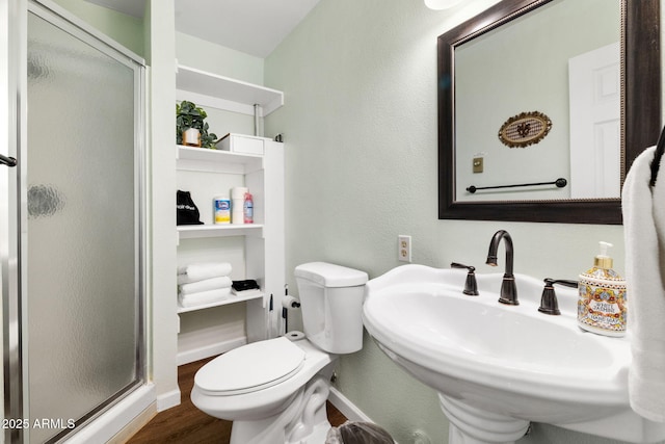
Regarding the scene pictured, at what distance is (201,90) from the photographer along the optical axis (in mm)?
2041

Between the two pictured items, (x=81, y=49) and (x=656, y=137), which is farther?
(x=81, y=49)

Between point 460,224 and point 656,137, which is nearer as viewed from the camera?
point 656,137

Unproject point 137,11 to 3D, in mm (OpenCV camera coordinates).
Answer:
(-1239, -1334, 1854)

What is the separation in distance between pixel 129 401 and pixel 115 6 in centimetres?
227

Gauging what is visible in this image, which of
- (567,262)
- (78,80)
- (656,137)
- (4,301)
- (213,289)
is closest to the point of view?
(656,137)

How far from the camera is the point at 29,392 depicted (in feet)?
3.38

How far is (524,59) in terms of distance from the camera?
0.89m

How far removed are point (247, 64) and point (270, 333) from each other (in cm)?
202

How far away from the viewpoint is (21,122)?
100 centimetres

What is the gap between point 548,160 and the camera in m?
0.84

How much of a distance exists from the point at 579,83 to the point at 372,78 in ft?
2.68

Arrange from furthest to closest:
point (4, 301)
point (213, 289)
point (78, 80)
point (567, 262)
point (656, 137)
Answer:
point (213, 289) → point (78, 80) → point (4, 301) → point (567, 262) → point (656, 137)

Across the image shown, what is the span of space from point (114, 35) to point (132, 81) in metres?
0.65

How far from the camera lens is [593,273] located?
65cm

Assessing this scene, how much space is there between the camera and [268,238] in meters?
2.02

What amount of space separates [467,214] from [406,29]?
2.67 ft

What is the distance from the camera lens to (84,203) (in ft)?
4.19

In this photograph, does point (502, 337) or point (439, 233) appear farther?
point (439, 233)

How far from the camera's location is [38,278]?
3.51ft

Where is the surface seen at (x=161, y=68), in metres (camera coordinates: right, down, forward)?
(-0.93, -0.83, 1.58)

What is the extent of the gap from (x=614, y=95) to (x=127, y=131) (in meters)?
1.91

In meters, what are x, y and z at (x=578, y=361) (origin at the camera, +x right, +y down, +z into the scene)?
(0.52, 0.30, 0.62)
